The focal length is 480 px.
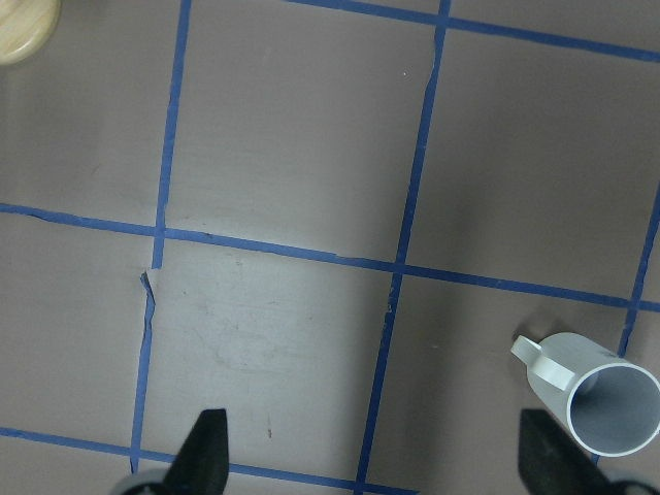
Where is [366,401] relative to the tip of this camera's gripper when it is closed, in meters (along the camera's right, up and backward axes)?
(0.023, -0.101, -0.336)

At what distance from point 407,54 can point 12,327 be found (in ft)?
1.58

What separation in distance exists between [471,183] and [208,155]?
25.8cm

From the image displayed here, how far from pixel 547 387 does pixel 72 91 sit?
1.728 ft

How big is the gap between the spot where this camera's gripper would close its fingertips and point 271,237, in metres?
0.33

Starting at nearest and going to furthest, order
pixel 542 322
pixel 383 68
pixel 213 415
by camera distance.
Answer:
pixel 213 415 < pixel 383 68 < pixel 542 322

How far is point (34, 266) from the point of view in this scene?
48.1cm

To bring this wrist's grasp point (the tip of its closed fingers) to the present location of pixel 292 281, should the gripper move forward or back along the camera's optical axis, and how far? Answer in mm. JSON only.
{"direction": "forward", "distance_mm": 321}

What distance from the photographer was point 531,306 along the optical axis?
483 mm

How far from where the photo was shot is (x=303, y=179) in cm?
46.9

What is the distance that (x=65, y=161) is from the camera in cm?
46.8

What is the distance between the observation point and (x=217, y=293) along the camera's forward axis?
0.48 metres

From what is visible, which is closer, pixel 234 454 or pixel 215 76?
pixel 215 76

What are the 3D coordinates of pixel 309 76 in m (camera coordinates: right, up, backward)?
(-0.022, 0.165, -0.457)

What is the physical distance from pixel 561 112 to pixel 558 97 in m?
0.01

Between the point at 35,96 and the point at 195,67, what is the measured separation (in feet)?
0.52

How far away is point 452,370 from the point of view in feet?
1.61

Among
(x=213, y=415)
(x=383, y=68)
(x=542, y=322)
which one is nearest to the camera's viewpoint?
(x=213, y=415)

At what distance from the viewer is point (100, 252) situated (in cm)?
47.9

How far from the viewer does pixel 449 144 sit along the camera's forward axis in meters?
0.46

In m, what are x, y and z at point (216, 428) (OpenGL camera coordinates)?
(-0.032, -0.050, -0.133)

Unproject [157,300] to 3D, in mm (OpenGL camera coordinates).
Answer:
(-178, -52, -484)

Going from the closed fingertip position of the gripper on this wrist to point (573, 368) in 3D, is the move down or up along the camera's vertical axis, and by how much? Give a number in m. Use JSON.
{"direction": "down", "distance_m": 0.045}

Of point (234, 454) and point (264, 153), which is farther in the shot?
point (234, 454)

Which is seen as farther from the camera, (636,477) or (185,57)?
(636,477)

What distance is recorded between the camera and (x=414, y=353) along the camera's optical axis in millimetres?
490

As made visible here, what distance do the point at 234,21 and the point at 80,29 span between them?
5.79 inches
